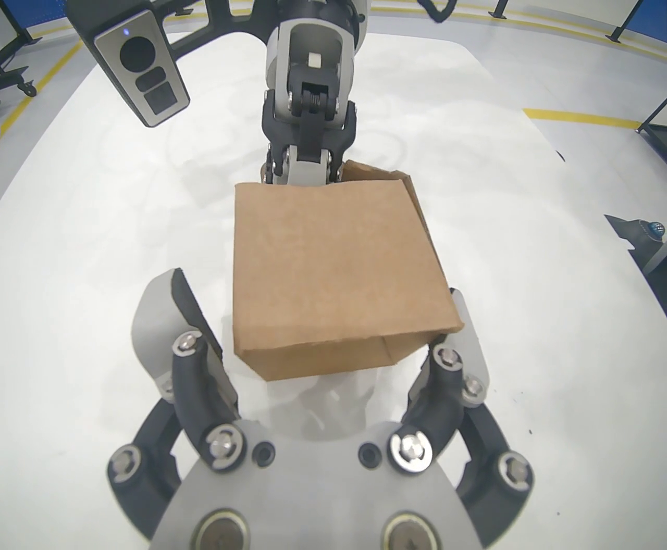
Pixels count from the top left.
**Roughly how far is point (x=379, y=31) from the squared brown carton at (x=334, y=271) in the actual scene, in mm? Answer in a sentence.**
Measured point to point, point (x=379, y=31) and the squared brown carton at (x=334, y=271) are 2583 millimeters apart.

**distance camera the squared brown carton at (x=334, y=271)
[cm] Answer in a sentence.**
Along the camera's viewing axis, the squared brown carton at (x=334, y=271) is 9.1 centimeters out.

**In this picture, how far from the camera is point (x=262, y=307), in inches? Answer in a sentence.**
Seen from the camera, point (x=262, y=307) lies at a depth of 3.3 inches.

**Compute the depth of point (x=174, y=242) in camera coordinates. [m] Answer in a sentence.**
Point (x=174, y=242) lies at roughly 0.191 meters from the camera.

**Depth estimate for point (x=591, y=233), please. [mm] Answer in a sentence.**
The distance from the camera to point (x=591, y=233) is 220 millimeters.

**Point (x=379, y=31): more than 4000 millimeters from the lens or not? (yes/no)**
No.

